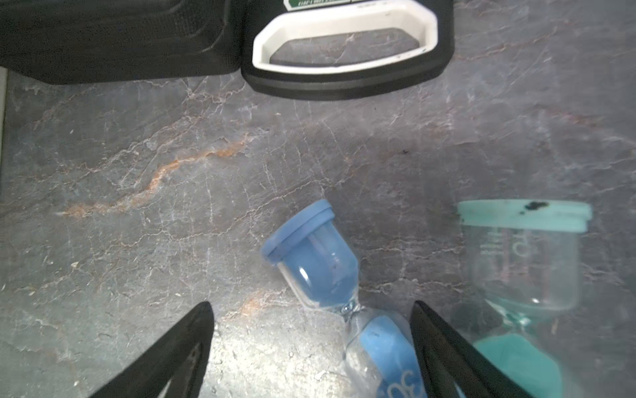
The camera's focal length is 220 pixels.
<question>sideways move needed to align with the blue hourglass at column 316, row 261, in m? Use a full sentence.</question>
<answer>To be in line with the blue hourglass at column 316, row 261, the fingertips should slide 0.001 m right.</answer>
<question>Distance the end effector must still advance to draw level with the blue hourglass at column 316, row 261, in m? Use a full sentence.</question>
<answer>The fingertips would draw level with the blue hourglass at column 316, row 261 after a forward move of 0.019 m.</answer>
